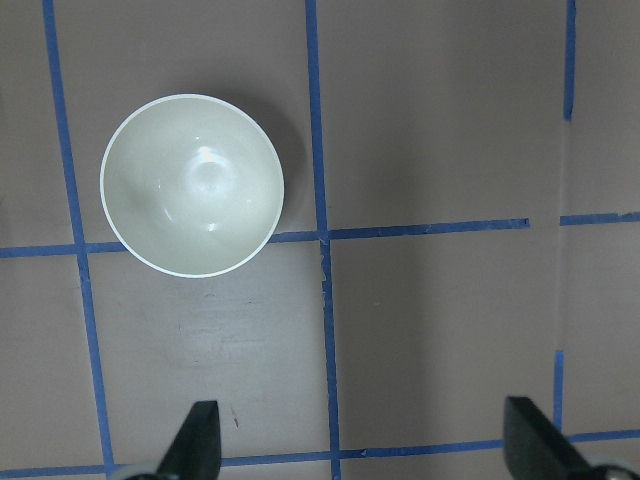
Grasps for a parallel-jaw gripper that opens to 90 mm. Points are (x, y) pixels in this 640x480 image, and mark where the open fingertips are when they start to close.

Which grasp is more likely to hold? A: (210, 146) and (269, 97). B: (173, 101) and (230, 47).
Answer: A

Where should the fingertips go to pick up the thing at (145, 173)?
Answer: [[180, 87], [197, 172]]

